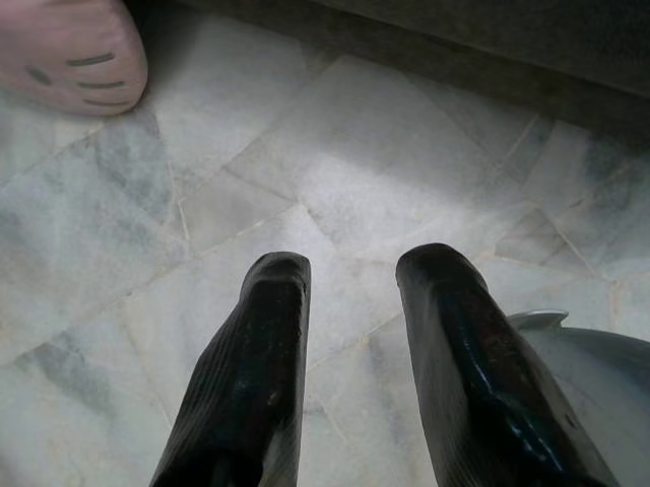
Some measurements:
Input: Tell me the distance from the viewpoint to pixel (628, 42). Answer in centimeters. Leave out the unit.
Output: 34.0
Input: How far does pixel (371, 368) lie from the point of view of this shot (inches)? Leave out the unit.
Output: 25.3
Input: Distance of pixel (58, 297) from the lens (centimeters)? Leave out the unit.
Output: 74.7
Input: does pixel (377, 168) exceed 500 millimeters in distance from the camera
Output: yes
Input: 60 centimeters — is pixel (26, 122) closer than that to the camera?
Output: no
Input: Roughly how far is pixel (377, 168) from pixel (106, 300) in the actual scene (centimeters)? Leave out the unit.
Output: 52.7
